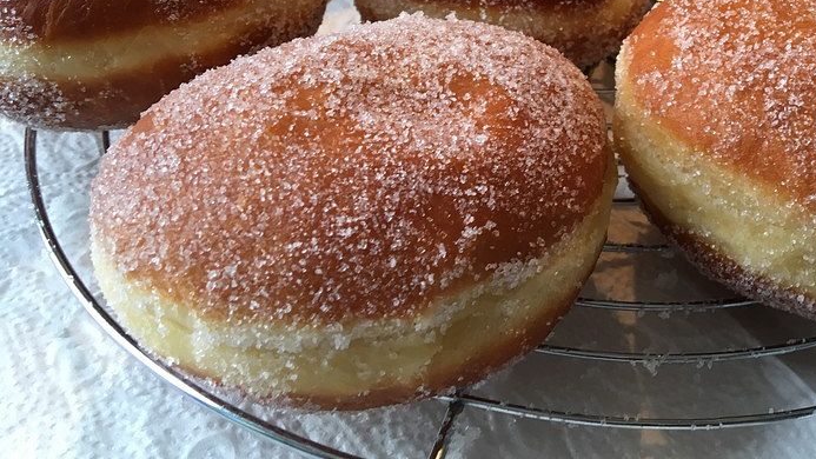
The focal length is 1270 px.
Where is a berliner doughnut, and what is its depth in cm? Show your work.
Position in the image: (356, 213)
Edges: (94, 270), (610, 157)
Size in the image = sqrt((610 - 94)^2 + (270 - 157)^2) = 528 px
Physical size: about 9.0 cm
Depth = focal length * physical size / size in the image = 1270 * 9.0 / 528 = 21.6 cm
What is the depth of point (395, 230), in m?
0.210
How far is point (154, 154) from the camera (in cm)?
22.3
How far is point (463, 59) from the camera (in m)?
0.243
